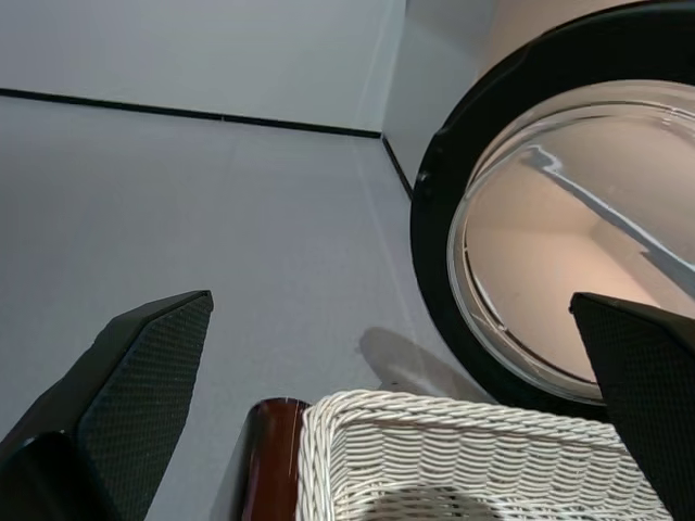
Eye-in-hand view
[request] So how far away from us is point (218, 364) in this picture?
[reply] 30.2 inches, roughly.
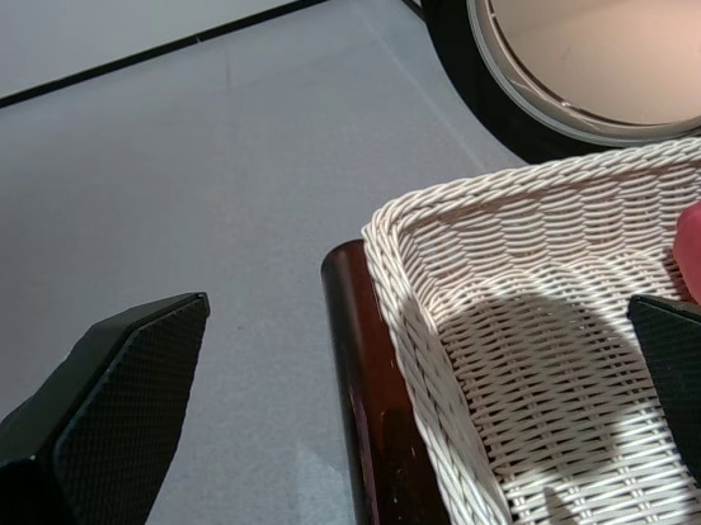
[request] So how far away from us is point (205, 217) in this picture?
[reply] 40.0 inches, roughly.
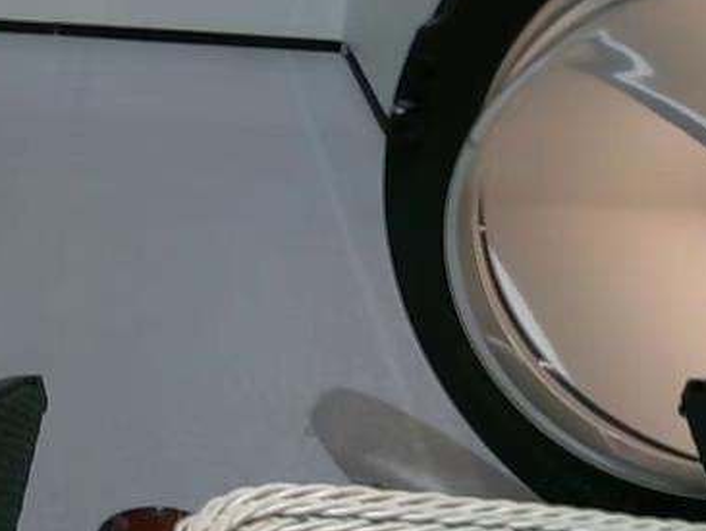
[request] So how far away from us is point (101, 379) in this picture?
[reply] 33.3 inches, roughly.
